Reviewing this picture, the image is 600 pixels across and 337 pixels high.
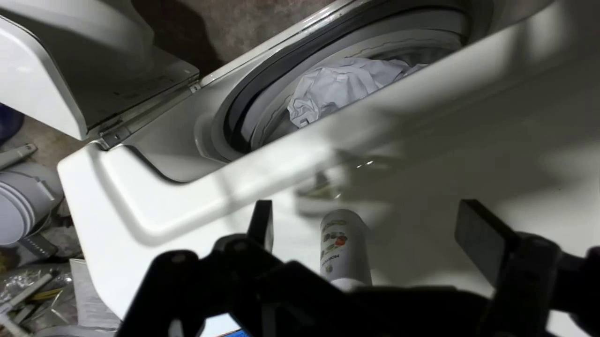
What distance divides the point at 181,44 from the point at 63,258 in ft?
3.533

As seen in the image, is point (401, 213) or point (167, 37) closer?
point (401, 213)

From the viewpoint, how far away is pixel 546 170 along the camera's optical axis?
29.8cm

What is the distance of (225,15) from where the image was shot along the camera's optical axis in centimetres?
118.6

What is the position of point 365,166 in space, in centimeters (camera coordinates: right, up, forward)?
(5.7, 0.4, 31.6)

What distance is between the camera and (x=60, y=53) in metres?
0.435

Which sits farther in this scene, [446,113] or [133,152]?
[133,152]

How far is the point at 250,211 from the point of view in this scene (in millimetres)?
344

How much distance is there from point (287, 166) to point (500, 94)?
0.647ft

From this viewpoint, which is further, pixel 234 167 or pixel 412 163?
pixel 234 167

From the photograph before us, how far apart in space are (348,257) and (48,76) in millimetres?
316

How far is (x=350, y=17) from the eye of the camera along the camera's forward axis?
0.714 m

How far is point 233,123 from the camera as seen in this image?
2.162 feet

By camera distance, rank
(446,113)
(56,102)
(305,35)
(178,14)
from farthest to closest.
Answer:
(178,14) > (305,35) > (56,102) > (446,113)

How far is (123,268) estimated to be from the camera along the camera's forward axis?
38.5 centimetres

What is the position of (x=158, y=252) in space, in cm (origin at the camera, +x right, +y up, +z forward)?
(-15.6, -8.9, 37.2)

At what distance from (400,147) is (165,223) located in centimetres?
26.2

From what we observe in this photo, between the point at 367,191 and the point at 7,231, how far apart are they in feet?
4.727

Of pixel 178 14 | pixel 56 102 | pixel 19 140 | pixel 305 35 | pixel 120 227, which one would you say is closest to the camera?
pixel 56 102

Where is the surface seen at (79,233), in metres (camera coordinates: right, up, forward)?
(-0.260, -0.074, 0.399)

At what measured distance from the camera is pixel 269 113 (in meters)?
0.762

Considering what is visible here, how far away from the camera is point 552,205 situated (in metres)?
0.307

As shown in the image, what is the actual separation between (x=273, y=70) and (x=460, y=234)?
66.7cm
